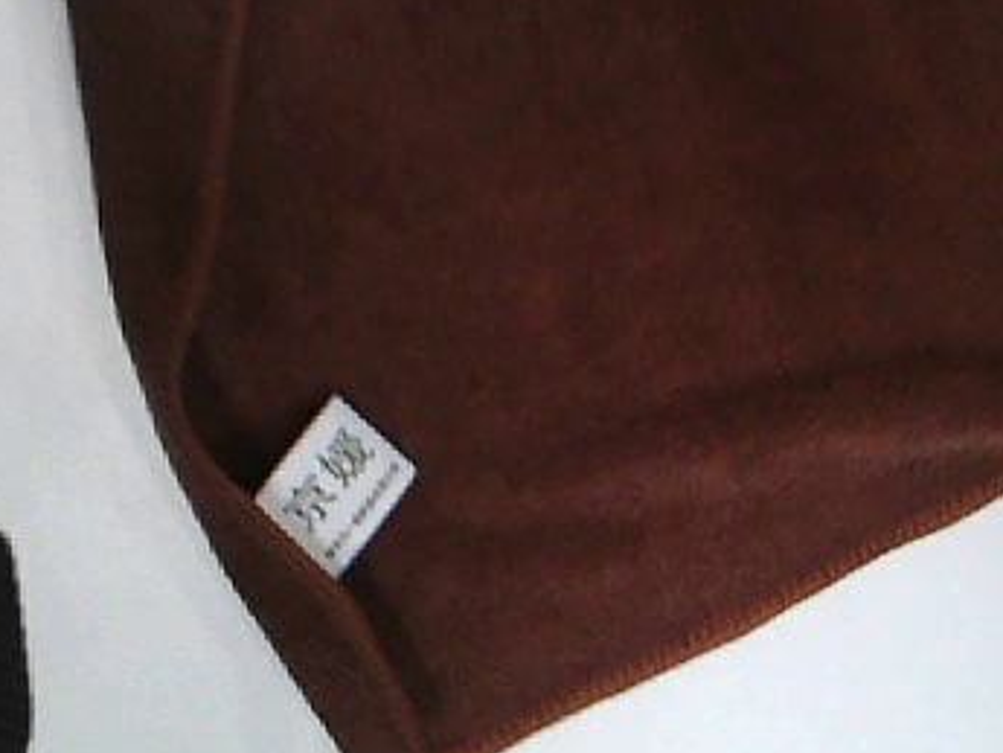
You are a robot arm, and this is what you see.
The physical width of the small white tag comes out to 0.027 m.
